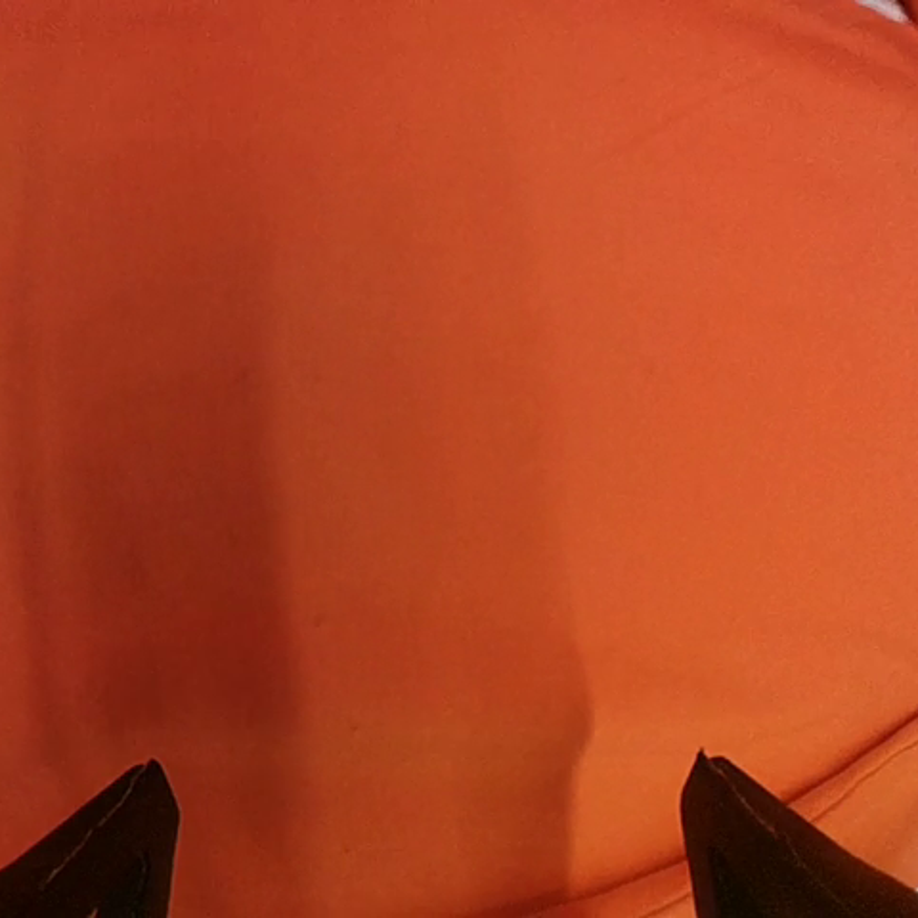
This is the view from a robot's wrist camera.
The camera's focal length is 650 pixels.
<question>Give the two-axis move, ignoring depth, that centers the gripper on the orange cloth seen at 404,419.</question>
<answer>0.5 cm left and 4.4 cm up in the gripper's own frame.</answer>
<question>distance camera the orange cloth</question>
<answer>Depth: 12.4 cm.</answer>
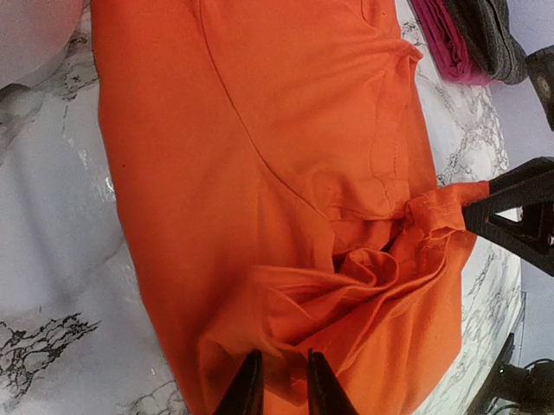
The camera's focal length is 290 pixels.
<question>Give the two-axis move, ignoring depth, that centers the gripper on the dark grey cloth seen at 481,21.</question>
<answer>18.9 cm right and 17.4 cm up in the gripper's own frame.</answer>
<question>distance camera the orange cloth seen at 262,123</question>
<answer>Depth: 13.6 cm.</answer>
